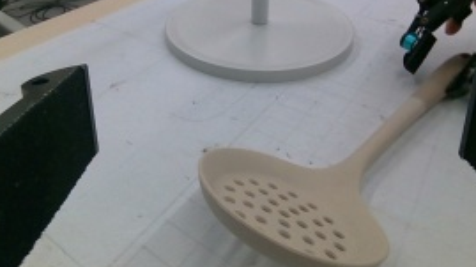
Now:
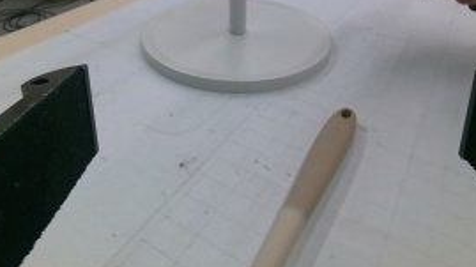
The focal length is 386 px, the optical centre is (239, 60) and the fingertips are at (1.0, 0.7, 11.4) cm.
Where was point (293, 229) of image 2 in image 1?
[314, 215]
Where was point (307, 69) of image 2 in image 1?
[329, 60]
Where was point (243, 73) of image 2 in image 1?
[265, 63]
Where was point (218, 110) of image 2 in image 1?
[240, 99]
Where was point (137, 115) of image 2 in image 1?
[161, 102]
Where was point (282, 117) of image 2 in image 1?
[304, 106]
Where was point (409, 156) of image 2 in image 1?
[432, 147]
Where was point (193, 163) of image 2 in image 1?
[216, 149]
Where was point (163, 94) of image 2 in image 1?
[187, 83]
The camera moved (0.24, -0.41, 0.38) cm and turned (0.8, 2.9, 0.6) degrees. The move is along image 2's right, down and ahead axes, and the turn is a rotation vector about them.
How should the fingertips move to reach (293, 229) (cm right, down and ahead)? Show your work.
In image 1: (314, 215)
Lens distortion: small
With the camera's turn undone = (314, 215) rotated by (-0.8, -2.9, -0.6) degrees = (296, 219)
Parallax in y = 219 - 229 = -10 px
Pixels from centre = 219 - 60 = 159 px
Depth = (focal length * move down - pixels from centre * move ahead) / parallax = (386 * (-0.41) - 159 * 0.38) / (-10) = (-158.26 - 60.42) / (-10) = -218.68 / (-10) = 21.9 cm
Right of the camera = (x - centre x) * depth / focal length = (293 - 239) * 21.9 / 386 = 3.1 cm
Down from the camera = (y - centre y) * depth / focal length = (229 - 60) * 21.9 / 386 = 9.6 cm
Offset = (right, down, depth) - fingertips = (3.1, 9.6, 21.9) - (1.0, 0.7, 11.4) = (2.1, 8.9, 10.5) cm
Between the fingers? no
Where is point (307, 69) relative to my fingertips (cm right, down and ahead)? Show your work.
In image 1: (329, 60)
Lens distortion: small
With the camera's turn undone = (329, 60) rotated by (-0.8, -2.9, -0.6) degrees = (309, 65)
Parallax in y = 65 - 69 = -4 px, too small to triangulate
Depth by eye ≈ 36.7 cm
Right of the camera = (x - centre x) * depth / focal length = (307 - 239) * 36.7 / 386 = 6.5 cm
Down from the camera = (y - centre y) * depth / focal length = (69 - 60) * 36.7 / 386 = 0.9 cm
Offset = (right, down, depth) - fingertips = (6.5, 0.9, 36.7) - (1.0, 0.7, 11.4) = (5.5, 0.2, 25.3) cm
Between the fingers? no
